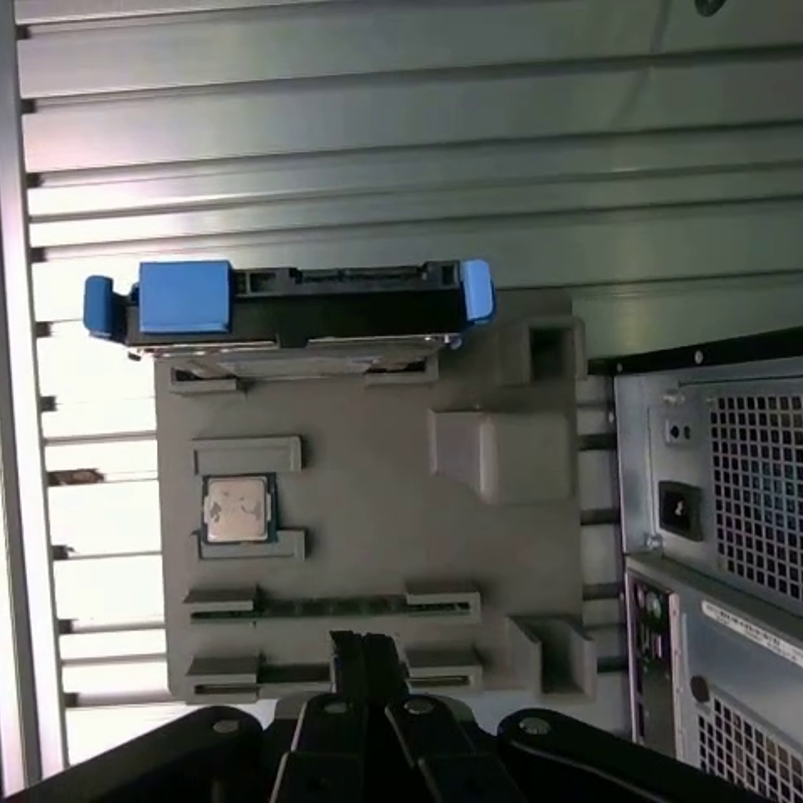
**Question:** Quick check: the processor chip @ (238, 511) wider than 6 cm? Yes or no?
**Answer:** No.

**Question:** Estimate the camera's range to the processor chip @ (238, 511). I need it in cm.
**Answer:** Roughly 33.3 cm.

